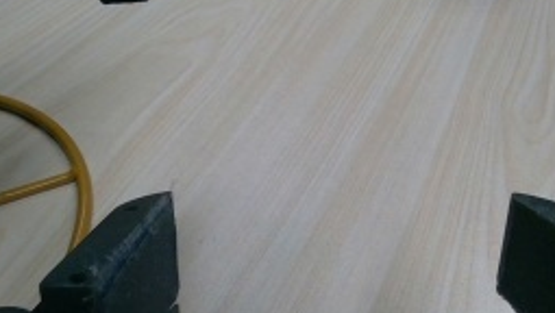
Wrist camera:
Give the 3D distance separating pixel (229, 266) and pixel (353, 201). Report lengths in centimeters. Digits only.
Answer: 5.4
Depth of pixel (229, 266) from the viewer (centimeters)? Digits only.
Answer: 16.1
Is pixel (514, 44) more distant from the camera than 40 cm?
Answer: no
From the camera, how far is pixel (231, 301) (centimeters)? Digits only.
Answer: 15.2
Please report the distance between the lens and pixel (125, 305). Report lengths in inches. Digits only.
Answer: 2.9
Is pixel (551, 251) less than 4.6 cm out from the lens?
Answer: no
